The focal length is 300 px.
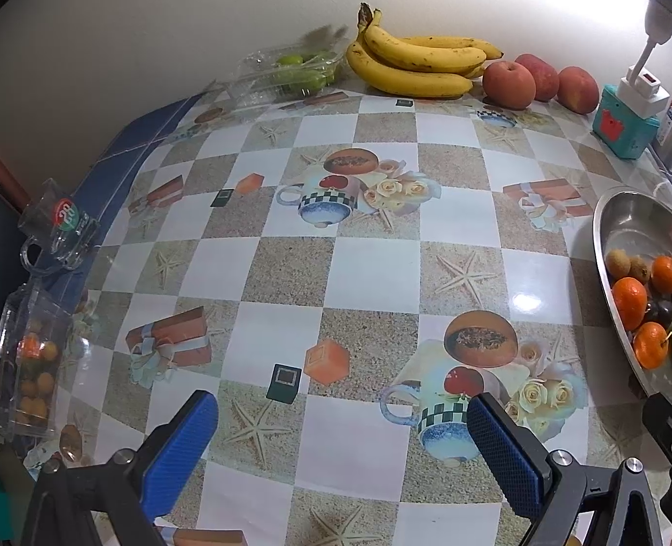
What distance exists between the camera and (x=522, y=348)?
17.0 centimetres

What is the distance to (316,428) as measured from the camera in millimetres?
168

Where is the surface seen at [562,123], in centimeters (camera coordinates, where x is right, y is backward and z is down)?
(30.5, -28.6, -21.6)

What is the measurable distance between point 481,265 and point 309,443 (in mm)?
174

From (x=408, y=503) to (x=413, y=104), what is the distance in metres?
0.396

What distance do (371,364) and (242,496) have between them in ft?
0.414

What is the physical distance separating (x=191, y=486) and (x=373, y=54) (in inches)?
19.66

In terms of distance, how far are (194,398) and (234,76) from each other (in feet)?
1.617

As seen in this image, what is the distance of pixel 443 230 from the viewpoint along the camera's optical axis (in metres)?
0.227

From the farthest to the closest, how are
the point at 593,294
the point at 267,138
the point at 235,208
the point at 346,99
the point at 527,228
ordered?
the point at 346,99 → the point at 267,138 → the point at 235,208 → the point at 527,228 → the point at 593,294

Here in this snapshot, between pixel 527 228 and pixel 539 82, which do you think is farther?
pixel 539 82

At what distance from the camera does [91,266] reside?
29.2 cm

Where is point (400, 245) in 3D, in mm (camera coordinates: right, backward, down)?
(49, -226, -21)

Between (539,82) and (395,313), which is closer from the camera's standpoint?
(395,313)

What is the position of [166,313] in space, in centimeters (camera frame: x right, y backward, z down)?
(-15.0, -23.3, 3.2)

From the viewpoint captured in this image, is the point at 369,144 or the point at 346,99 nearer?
the point at 369,144

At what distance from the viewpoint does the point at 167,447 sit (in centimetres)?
6.5

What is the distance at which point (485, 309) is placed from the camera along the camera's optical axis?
7.43 inches

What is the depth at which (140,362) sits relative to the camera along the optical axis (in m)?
0.212

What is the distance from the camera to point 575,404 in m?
0.142

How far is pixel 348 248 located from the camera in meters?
0.232

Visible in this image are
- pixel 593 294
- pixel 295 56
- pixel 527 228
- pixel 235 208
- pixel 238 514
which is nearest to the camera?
pixel 238 514

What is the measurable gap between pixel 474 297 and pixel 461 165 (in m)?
0.139
